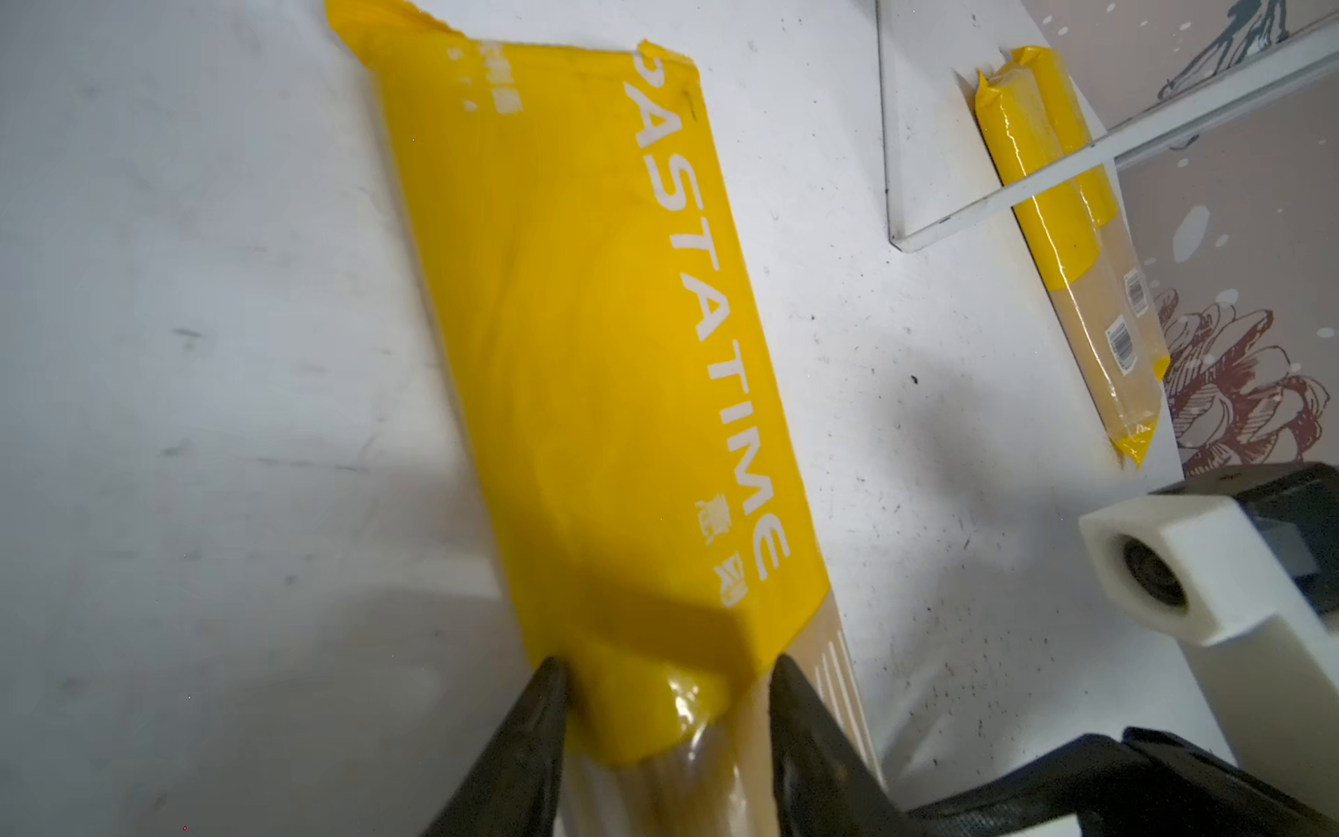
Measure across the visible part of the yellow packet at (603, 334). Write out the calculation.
True size ≈ 14.4 cm
Opposite edges: (513, 44), (723, 715)
Size in pixels = √((723 - 513)² + (715 - 44)²) = 703 px
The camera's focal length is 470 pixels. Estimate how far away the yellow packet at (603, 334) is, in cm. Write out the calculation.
Depth = focal length · true size / size in pixels = 470 · 14.4 / 703 = 9.6 cm
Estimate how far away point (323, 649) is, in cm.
8.3
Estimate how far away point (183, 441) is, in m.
0.077
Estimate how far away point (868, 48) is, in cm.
25.3
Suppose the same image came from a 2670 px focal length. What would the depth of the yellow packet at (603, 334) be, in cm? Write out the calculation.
Depth = focal length · true size / size in pixels = 2670 · 14.4 / 703 = 54.7 cm
